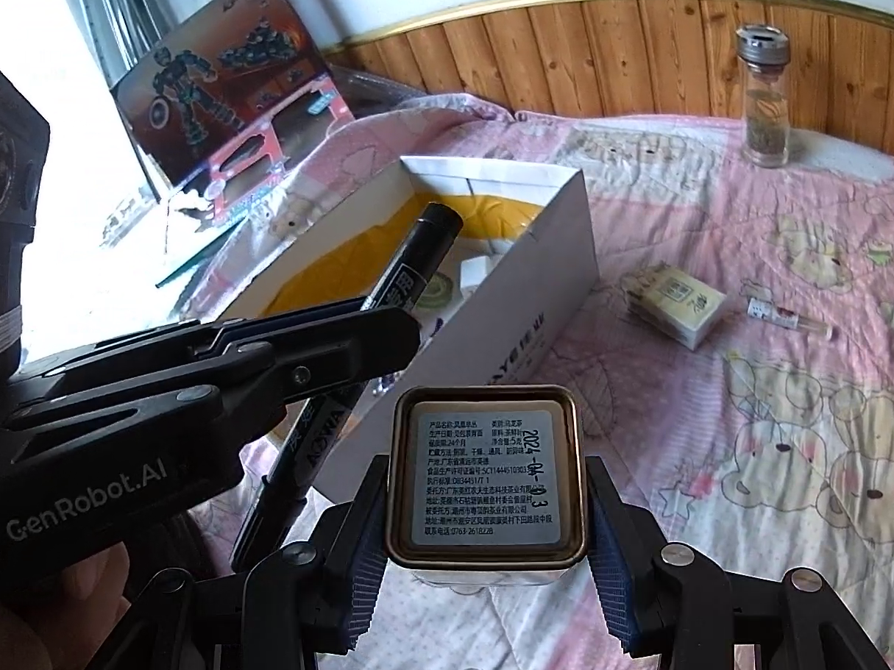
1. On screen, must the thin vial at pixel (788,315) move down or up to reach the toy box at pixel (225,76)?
up
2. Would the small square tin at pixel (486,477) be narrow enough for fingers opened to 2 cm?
no
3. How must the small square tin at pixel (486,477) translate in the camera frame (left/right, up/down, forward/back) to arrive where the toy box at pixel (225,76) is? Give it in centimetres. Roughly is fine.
left: 56, up: 62, forward: 63
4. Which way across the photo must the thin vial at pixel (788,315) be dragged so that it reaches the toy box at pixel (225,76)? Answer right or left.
left
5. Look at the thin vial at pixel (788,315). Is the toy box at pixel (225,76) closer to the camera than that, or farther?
farther
